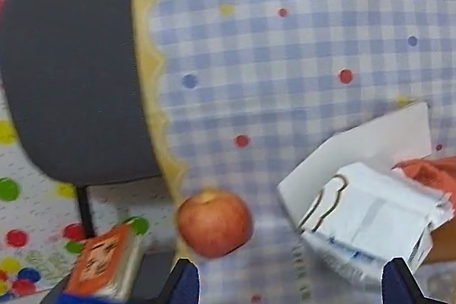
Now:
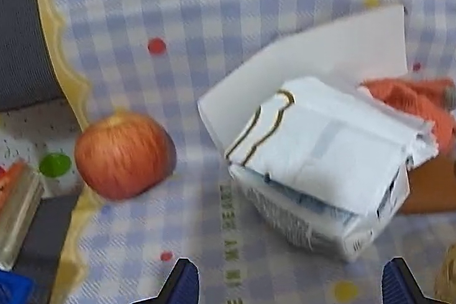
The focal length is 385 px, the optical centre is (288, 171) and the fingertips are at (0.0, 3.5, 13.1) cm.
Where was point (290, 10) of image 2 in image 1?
[342, 113]
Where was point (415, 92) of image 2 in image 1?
[437, 169]
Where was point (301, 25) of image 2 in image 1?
[351, 124]
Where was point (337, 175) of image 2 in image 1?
[381, 236]
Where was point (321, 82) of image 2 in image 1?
[366, 166]
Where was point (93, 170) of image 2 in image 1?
[195, 233]
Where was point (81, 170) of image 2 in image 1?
[182, 233]
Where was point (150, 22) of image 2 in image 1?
[237, 123]
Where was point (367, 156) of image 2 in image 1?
[401, 222]
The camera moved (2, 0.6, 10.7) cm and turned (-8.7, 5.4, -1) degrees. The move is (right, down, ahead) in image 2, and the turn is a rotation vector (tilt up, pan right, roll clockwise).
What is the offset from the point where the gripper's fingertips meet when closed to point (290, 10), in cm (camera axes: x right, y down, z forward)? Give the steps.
Same point in image 1: (342, 113)
Lens distortion: too large to triangulate
Depth by eye ≈ 28.8 cm
Right of the camera ≈ 0.2 cm
Down from the camera ≈ -12.8 cm
From the fingertips = (right, down, depth) − fingertips = (0.2, -12.8, 28.8) − (0.0, 3.5, 13.1) = (0.2, -16.3, 15.7) cm
Between the fingers? no
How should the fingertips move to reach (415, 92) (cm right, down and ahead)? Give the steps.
Same point in image 1: (437, 169)
Lens distortion: too large to triangulate
Depth by eye ≈ 32.6 cm
Right of the camera ≈ 11.5 cm
Down from the camera ≈ -7.1 cm
From the fingertips = (right, down, depth) − fingertips = (11.5, -7.1, 32.6) − (0.0, 3.5, 13.1) = (11.5, -10.6, 19.5) cm
Between the fingers? no
